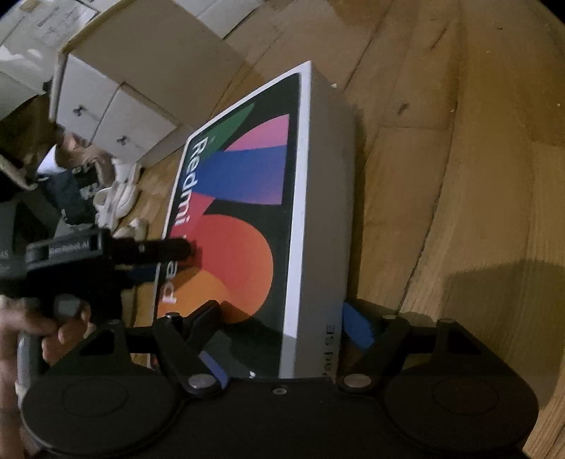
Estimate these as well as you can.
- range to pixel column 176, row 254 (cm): 16.7
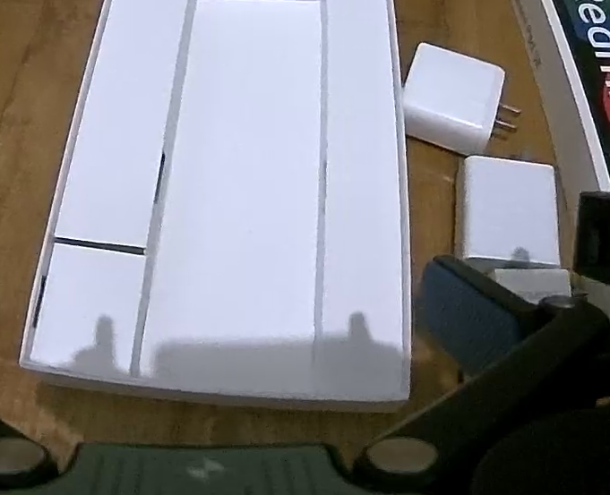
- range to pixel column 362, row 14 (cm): 37.2
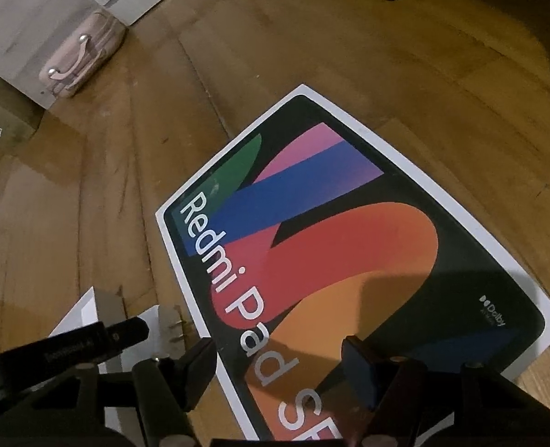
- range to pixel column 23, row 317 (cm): 46.4
